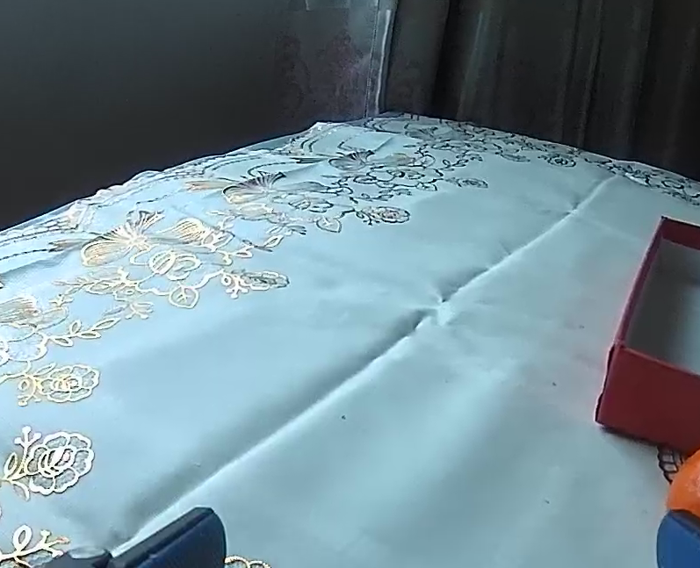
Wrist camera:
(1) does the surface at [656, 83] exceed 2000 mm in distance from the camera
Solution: Nope
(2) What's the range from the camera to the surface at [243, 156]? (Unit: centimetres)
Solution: About 55.6 cm
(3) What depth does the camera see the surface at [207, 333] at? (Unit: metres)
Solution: About 0.279 m
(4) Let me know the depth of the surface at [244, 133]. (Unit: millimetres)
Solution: About 883 mm
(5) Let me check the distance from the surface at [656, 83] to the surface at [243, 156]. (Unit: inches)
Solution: About 34.8 in
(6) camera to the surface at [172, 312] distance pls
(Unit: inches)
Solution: About 11.6 in
